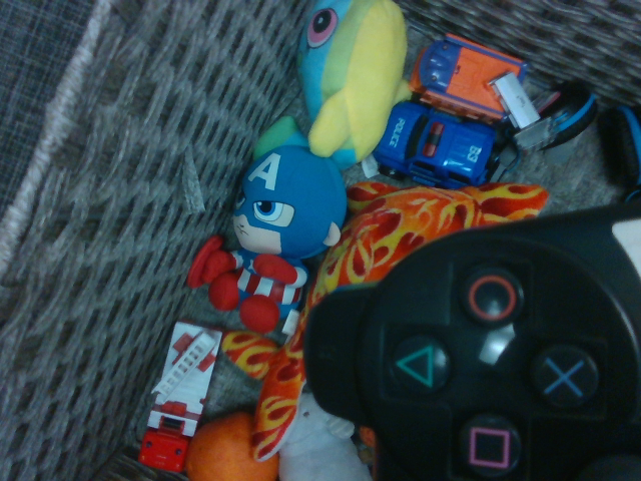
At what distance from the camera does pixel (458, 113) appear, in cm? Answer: Roughly 41.6 centimeters.
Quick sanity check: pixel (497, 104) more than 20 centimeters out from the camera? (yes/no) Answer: yes
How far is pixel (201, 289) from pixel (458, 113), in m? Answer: Roughly 0.214 meters in a straight line.
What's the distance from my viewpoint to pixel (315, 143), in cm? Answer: I'd estimate 38.6 centimeters.
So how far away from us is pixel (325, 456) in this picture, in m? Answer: Estimated at 0.359 meters.
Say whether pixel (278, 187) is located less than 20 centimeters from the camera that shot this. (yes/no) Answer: no
